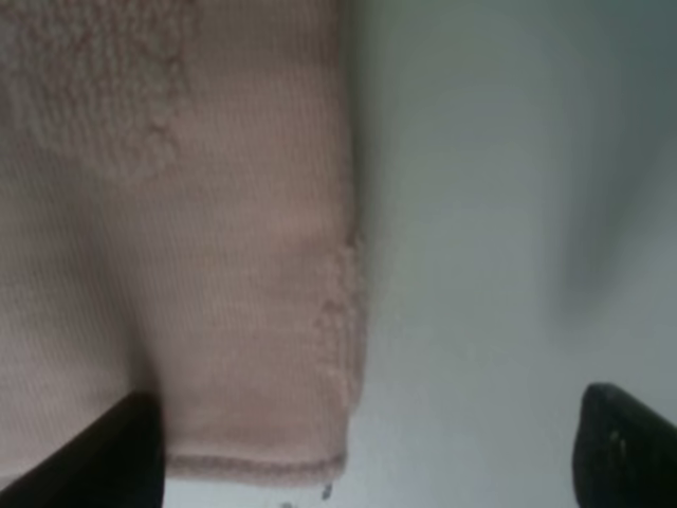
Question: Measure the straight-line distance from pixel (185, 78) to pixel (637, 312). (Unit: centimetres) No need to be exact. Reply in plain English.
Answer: Somewhere around 9 cm.

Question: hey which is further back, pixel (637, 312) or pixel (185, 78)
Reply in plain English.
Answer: pixel (637, 312)

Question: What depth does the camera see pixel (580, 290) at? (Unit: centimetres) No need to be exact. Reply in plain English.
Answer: Roughly 12 cm.

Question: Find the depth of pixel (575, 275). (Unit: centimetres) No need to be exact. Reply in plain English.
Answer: It's about 12 cm away.

